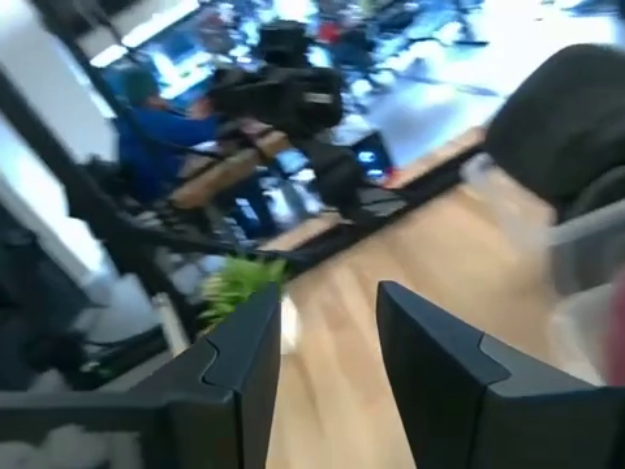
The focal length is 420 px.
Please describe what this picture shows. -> A blurry, tilted view shows two dark gripper fingers above a light wooden surface, with a green plant, black equipment and a brightly lit room beyond.
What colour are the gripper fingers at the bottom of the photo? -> Black or dark grey
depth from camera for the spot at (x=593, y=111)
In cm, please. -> 40.3cm.
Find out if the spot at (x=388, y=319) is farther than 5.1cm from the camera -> Yes.
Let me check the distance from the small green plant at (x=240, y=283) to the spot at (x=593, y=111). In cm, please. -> 43.6cm.
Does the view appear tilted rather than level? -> Yes, it is tilted.
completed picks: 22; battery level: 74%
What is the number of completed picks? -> 22 picks
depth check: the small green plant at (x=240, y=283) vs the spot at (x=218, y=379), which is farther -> The small green plant at (x=240, y=283).
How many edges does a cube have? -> Twelve edges
